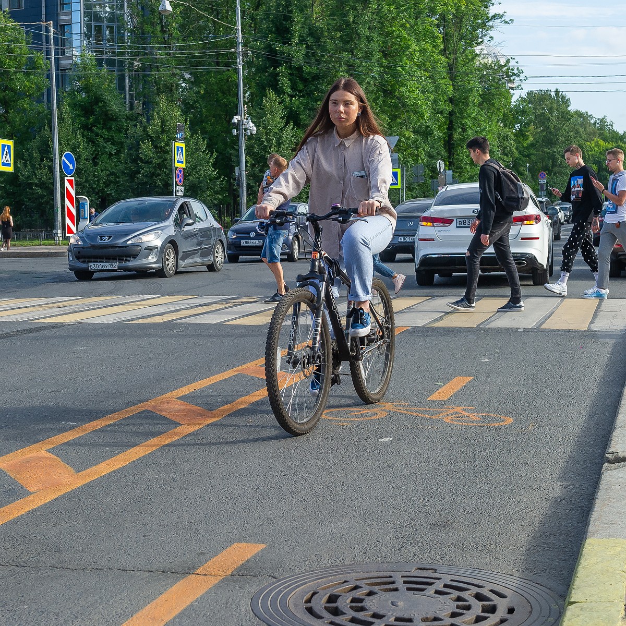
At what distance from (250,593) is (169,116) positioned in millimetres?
50027

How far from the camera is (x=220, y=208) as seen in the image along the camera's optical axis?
62500mm

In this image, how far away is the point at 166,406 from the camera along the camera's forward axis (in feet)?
20.9

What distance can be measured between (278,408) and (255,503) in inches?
40.1

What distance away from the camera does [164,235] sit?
63.0ft

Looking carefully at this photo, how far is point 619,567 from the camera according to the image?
3227mm

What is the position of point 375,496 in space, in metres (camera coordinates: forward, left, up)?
(4.37, -0.27, -0.79)

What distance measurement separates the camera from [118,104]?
203 ft

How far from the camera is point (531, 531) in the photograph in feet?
12.8

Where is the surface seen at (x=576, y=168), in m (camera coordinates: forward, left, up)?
(14.31, -3.72, 2.04)

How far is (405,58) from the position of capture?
2072 inches

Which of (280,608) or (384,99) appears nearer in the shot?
(280,608)

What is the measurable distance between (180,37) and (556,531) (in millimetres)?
62949

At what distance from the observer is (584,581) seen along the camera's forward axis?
123 inches

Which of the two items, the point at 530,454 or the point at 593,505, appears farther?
the point at 530,454

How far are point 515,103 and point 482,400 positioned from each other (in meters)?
73.5

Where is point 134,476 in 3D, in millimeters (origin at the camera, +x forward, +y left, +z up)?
(4719, 832, -761)

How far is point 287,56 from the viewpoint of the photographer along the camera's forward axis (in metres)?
49.5

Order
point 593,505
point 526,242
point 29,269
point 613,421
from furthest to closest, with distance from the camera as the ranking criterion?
point 29,269
point 526,242
point 613,421
point 593,505

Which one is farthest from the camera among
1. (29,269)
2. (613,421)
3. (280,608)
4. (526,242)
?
(29,269)

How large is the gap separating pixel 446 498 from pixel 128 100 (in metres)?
71.6

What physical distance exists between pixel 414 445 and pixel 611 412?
1.53 metres

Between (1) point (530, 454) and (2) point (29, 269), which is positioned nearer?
(1) point (530, 454)
